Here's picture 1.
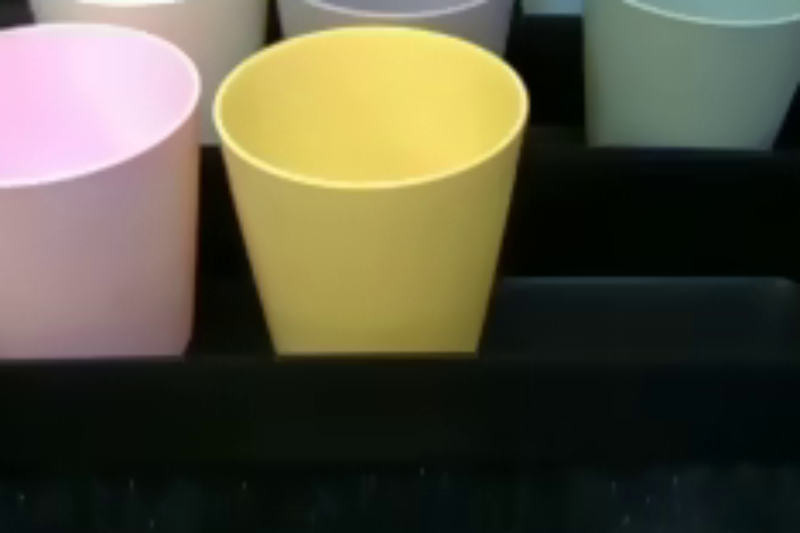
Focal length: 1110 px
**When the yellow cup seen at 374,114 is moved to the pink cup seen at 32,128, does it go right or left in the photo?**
Left

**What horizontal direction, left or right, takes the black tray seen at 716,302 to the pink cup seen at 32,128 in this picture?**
Left

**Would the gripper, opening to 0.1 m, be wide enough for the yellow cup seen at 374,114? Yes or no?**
Yes

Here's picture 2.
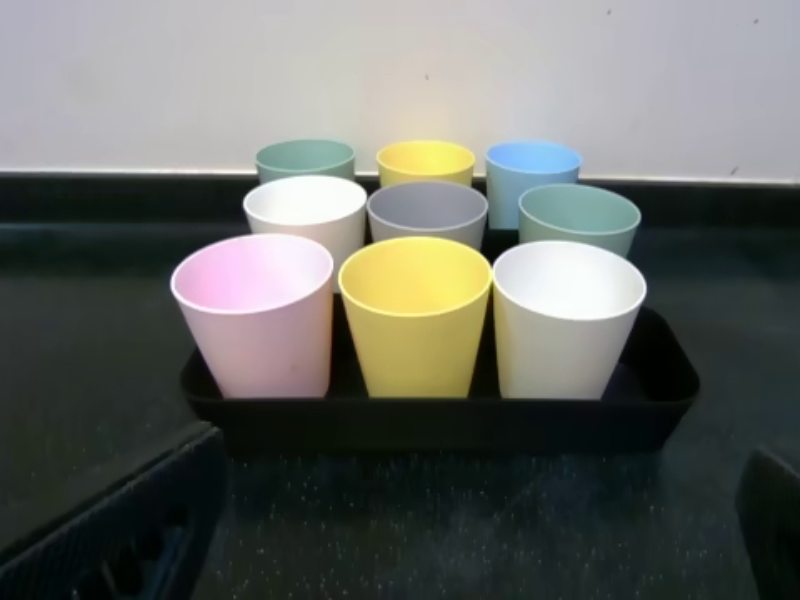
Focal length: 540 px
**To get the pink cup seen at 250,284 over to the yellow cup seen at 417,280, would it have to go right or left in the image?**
Right

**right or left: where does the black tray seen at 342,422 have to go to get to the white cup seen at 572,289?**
Right

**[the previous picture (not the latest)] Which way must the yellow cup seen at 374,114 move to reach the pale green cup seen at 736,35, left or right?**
Right

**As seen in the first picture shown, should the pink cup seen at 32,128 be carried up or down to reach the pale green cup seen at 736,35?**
Up

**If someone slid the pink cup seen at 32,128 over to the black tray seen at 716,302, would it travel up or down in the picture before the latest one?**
Down

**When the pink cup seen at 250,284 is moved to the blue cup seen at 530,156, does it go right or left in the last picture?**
Right

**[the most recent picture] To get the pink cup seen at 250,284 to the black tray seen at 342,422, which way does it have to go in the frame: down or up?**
Down

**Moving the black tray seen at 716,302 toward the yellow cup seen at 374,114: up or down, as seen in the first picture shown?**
Up

